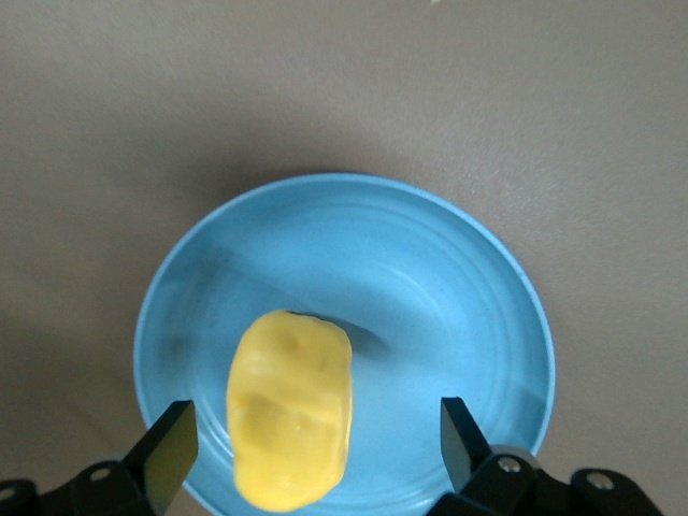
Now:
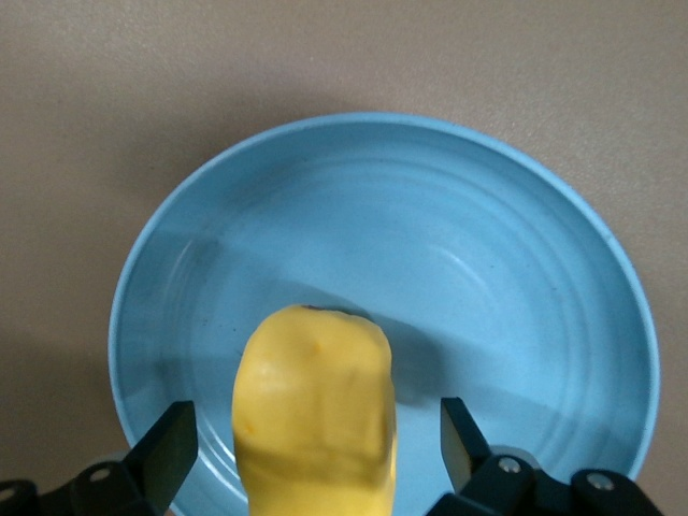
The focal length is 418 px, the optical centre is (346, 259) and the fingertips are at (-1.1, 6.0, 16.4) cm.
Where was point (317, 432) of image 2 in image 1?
[293, 404]
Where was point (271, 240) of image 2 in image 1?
[269, 260]
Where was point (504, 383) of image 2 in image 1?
[447, 378]
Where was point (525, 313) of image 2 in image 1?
[465, 327]
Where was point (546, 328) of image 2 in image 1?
[480, 339]
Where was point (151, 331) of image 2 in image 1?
[169, 329]
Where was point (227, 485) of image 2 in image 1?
[220, 459]
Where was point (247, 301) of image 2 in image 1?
[247, 307]
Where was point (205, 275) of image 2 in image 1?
[215, 286]
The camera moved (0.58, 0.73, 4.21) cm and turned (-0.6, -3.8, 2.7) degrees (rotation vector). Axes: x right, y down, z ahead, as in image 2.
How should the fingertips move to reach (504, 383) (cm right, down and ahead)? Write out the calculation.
In image 1: (447, 378)
Lens distortion: small
Without the rotation = (447, 378) rotated by (0.6, 3.8, -2.7) degrees = (482, 370)
Parallax in x = 482 - 504 = -22 px
Pixels from centre = 482 - 346 = 136 px
Depth = (focal length * move right - pixels from centre * move ahead) / parallax = (418 * 0.58 - 136 * 4.21) / (-22) = (242.44 - 572.56) / (-22) = -330.12 / (-22) = 15.0 cm
Right of the camera = (x - centre x) * depth / focal length = (504 - 346) * 15.0 / 418 = 5.7 cm
Down from the camera = (y - centre y) * depth / focal length = (383 - 259) * 15.0 / 418 = 4.4 cm
From the fingertips = (right, down, depth) - fingertips = (5.7, 4.4, 15.0) - (-1.1, 6.0, 16.4) = (6.8, -1.6, -1.4) cm
Between the fingers? no
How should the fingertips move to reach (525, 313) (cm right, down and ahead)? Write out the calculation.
In image 1: (465, 327)
Lens distortion: small
Without the rotation = (465, 327) rotated by (0.6, 3.8, -2.7) degrees = (498, 317)
Parallax in x = 498 - 525 = -27 px
Pixels from centre = 498 - 346 = 152 px
Depth = (focal length * move right - pixels from centre * move ahead) / parallax = (418 * 0.58 - 152 * 4.21) / (-27) = (242.44 - 639.92) / (-27) = -397.48 / (-27) = 14.7 cm
Right of the camera = (x - centre x) * depth / focal length = (525 - 346) * 14.7 / 418 = 6.3 cm
Down from the camera = (y - centre y) * depth / focal length = (313 - 259) * 14.7 / 418 = 1.9 cm
From the fingertips = (right, down, depth) - fingertips = (6.3, 1.9, 14.7) - (-1.1, 6.0, 16.4) = (7.4, -4.1, -1.7) cm
Between the fingers? no
